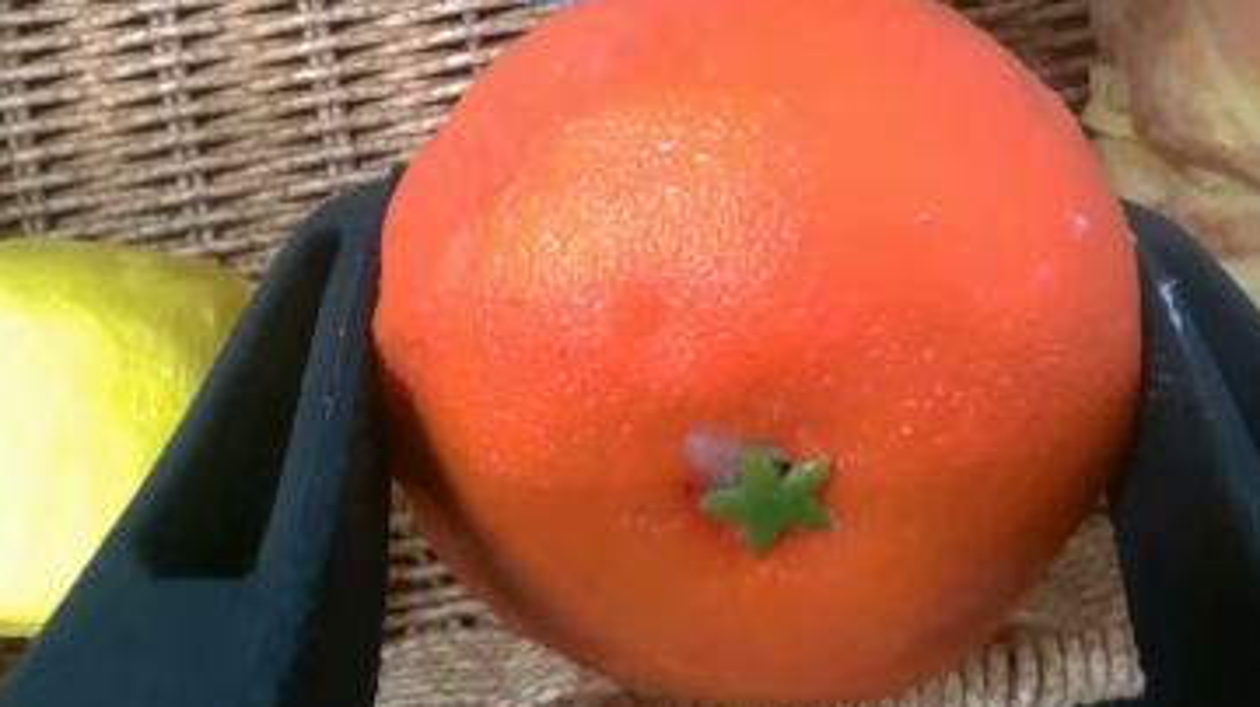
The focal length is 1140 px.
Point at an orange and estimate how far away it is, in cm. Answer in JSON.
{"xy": [757, 334], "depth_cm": 9.0}
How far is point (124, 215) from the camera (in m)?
0.211
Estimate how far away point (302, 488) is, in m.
0.087
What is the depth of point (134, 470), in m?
0.156
